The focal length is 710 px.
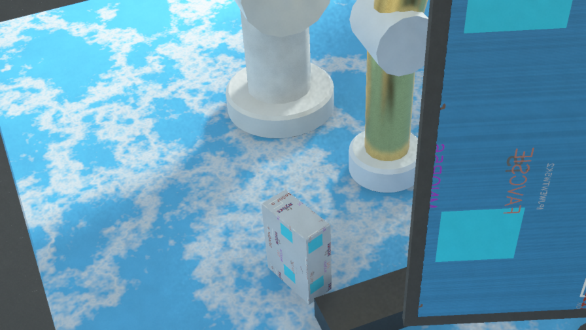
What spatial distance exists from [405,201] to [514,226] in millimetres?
354

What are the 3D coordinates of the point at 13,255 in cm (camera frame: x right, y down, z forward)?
(-75.0, 24.1, 191.1)

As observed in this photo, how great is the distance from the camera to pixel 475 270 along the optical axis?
0.47 meters

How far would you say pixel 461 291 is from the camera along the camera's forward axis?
1.588 feet

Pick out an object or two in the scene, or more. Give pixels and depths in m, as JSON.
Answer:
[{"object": "box", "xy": [297, 245], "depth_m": 0.653}]

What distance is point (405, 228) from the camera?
2.514 feet

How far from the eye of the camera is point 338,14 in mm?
1131

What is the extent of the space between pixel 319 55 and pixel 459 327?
500 mm

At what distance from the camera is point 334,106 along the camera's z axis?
0.94 m

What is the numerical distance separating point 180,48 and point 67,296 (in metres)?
0.47

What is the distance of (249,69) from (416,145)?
22.7cm

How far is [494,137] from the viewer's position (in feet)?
1.30

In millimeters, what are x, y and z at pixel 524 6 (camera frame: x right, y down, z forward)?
(112, -77, 345)

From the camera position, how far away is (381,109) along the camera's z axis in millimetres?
755

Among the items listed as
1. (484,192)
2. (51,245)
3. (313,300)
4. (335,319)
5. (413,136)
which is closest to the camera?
(484,192)

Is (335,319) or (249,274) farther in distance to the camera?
(249,274)

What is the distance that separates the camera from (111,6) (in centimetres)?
118.4

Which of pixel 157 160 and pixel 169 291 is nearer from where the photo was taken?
pixel 169 291
